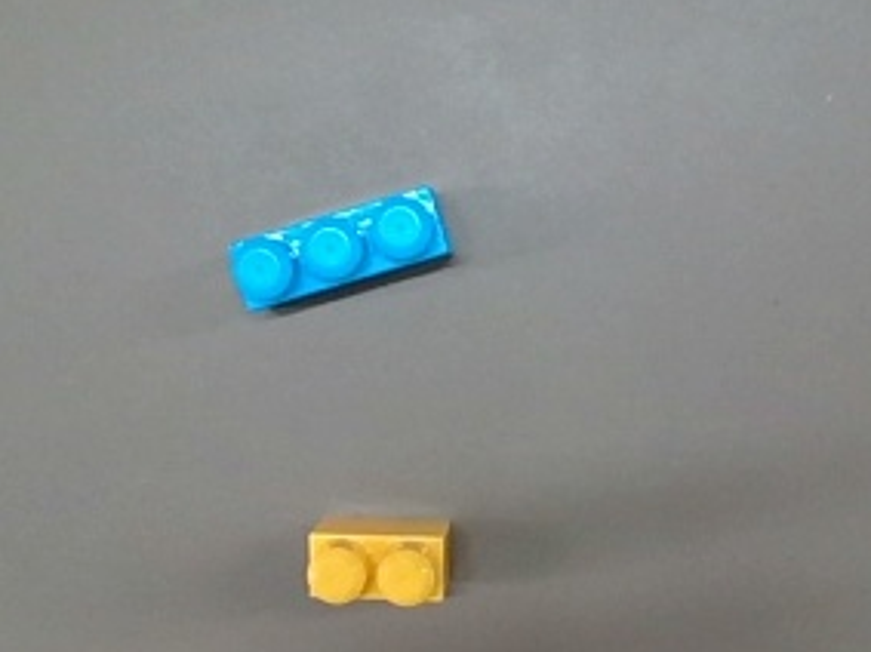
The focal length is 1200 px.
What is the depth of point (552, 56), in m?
0.551
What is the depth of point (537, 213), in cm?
56.1
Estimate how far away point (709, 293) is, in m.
0.565
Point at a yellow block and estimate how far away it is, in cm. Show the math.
Position in the image: (395, 564)
Opposite edges: (309, 561), (447, 561)
Size in pixels = 447 - 309 = 138 px
Physical size ~ 6.3 cm
Depth = focal length * physical size / size in pixels = 1200 * 6.3 / 138 = 54.8 cm
